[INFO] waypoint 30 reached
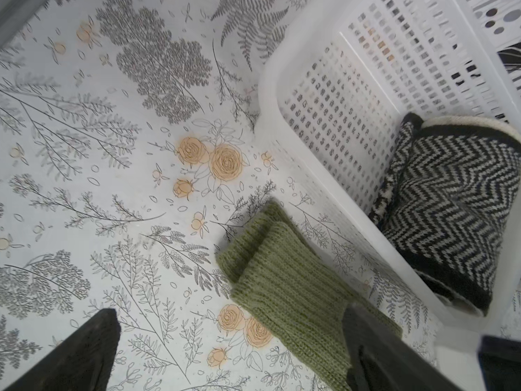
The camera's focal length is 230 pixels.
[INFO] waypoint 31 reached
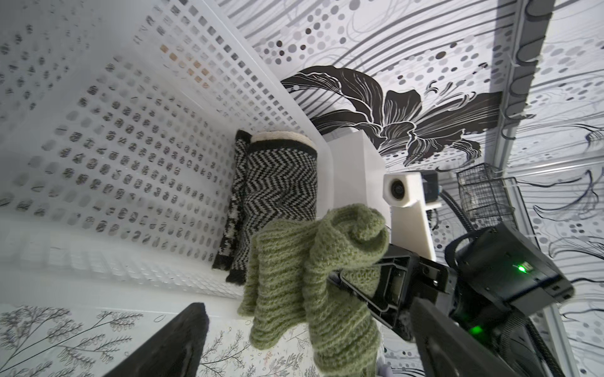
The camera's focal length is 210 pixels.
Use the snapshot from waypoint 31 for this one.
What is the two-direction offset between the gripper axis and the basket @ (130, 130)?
7.6 inches left and 1.4 inches up

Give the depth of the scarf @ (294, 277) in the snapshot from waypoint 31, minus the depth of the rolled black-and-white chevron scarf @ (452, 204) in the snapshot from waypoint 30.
-3.8 inches

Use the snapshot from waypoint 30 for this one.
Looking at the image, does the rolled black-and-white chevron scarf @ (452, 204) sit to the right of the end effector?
Yes

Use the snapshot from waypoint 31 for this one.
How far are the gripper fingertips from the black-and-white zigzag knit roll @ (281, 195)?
About 8.5 inches

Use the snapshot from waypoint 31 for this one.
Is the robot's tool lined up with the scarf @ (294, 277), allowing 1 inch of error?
No

